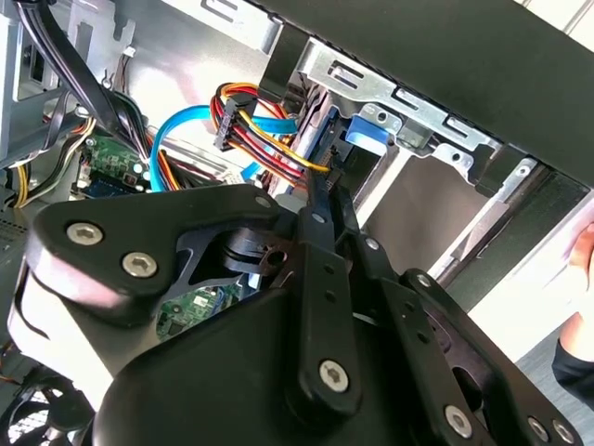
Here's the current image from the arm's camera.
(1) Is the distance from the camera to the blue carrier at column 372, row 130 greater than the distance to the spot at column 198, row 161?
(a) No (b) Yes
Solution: (a) No
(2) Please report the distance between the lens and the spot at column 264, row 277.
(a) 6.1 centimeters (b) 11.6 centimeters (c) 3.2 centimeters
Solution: (b) 11.6 centimeters
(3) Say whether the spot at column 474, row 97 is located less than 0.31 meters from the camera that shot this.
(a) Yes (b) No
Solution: (a) Yes
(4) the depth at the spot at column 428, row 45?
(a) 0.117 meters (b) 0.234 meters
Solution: (a) 0.117 meters
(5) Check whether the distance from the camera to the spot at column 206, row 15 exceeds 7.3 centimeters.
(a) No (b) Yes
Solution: (b) Yes
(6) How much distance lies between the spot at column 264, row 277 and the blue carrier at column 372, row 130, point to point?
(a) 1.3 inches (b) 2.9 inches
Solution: (b) 2.9 inches
